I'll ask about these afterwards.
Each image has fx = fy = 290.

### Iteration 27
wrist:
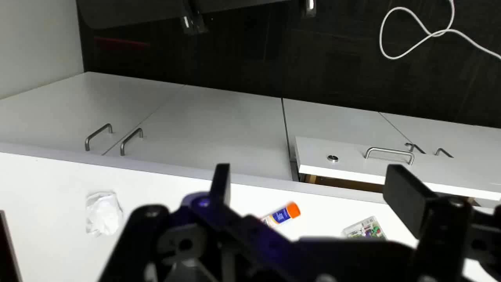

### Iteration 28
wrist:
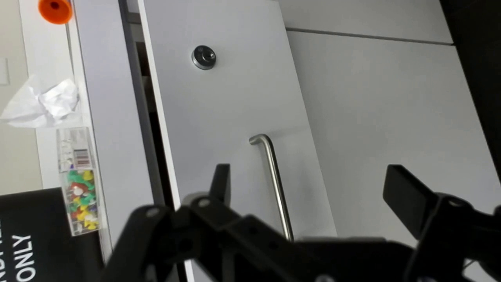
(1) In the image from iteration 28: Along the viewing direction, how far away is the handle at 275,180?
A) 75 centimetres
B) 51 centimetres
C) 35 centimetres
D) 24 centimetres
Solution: D

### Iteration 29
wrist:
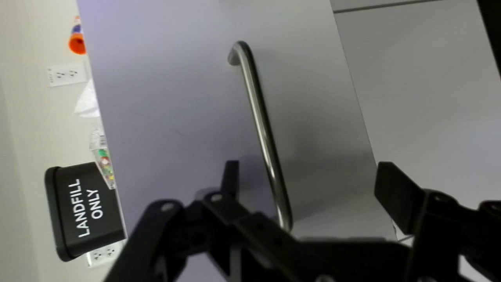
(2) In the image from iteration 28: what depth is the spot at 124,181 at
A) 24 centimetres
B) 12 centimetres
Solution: A

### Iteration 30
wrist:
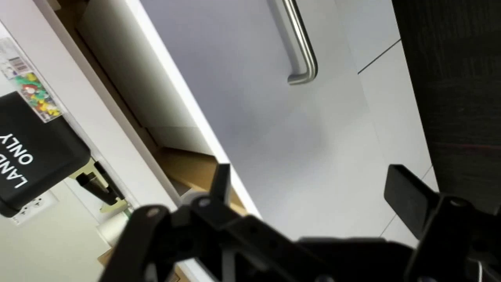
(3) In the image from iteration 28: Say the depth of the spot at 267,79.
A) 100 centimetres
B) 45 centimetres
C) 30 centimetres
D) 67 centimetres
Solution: C
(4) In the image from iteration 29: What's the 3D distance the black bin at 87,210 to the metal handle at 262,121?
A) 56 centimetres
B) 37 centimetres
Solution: A
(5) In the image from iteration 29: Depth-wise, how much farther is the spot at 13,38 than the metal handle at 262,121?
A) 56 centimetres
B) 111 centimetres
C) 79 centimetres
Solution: C
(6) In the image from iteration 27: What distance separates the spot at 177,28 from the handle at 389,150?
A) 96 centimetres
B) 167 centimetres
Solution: A
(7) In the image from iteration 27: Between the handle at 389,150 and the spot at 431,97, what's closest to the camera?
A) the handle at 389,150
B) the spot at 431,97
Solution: A
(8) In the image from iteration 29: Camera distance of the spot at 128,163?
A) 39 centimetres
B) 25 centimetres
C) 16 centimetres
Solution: C
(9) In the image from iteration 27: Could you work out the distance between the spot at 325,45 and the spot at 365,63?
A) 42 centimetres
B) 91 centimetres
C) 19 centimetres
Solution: C
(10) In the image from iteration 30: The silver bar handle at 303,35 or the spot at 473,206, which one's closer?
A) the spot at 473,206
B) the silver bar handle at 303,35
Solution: A
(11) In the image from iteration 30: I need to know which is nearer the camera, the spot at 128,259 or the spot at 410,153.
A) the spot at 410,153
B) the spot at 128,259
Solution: B
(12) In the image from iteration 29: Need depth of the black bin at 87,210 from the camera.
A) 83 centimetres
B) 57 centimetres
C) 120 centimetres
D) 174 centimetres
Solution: B
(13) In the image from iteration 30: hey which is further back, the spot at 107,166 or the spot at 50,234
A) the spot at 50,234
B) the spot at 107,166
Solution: A
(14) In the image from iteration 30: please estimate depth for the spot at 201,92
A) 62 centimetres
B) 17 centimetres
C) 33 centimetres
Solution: B
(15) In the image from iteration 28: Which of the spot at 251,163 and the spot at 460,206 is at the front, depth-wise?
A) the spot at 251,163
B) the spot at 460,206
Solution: B
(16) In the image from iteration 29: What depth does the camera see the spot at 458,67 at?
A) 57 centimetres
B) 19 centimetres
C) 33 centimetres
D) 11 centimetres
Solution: A
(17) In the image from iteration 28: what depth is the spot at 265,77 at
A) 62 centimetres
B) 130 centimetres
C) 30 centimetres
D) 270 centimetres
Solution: C
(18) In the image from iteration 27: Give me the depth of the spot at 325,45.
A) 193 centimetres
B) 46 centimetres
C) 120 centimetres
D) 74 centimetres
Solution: C
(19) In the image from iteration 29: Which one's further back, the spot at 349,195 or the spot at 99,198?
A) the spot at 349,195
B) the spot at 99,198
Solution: B
